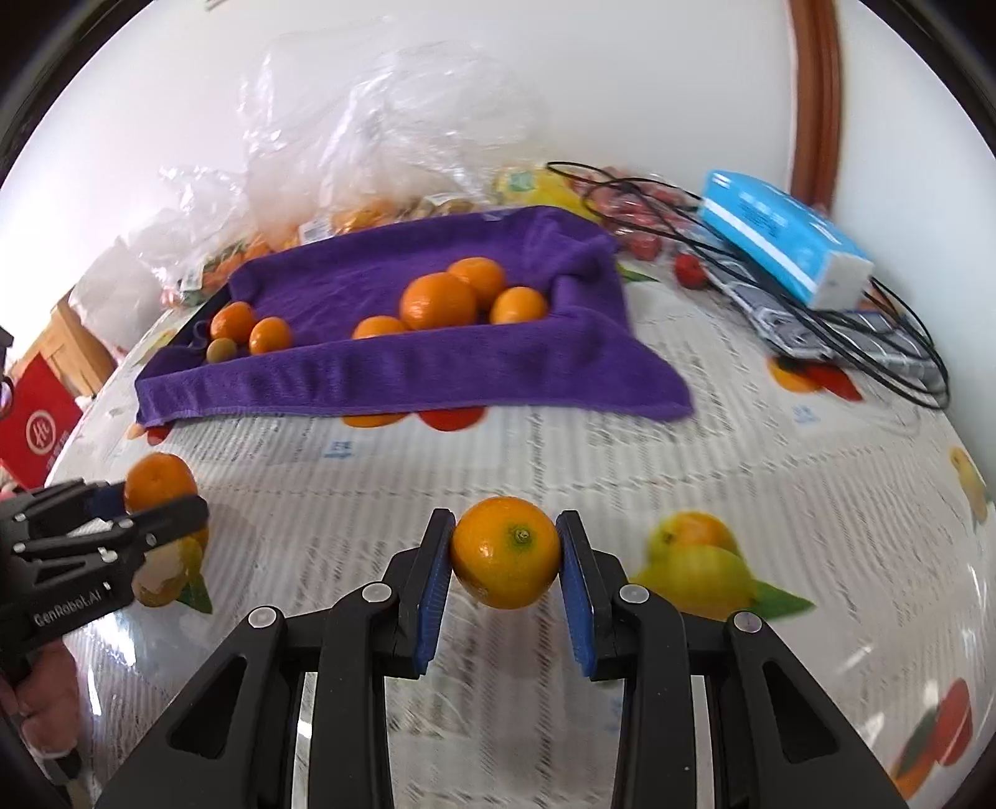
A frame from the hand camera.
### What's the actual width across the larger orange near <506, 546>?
around 0.031 metres

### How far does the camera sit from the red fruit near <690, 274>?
around 0.254 metres

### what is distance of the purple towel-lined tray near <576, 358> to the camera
around 0.171 metres

